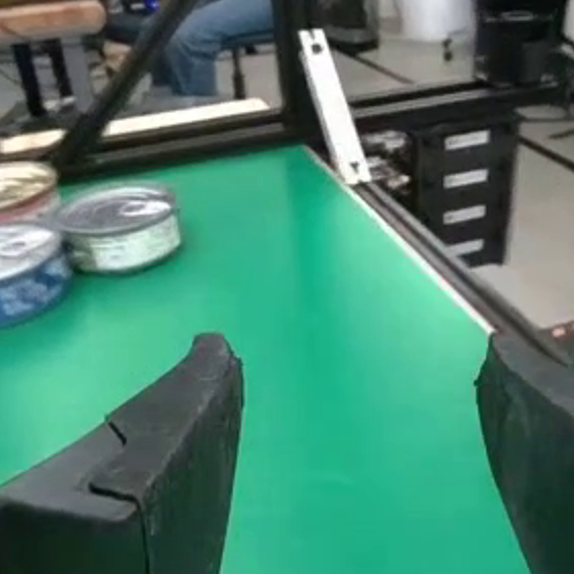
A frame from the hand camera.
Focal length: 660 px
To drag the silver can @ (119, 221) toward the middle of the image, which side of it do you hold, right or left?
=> right
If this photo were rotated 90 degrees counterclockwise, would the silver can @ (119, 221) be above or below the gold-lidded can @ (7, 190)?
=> above
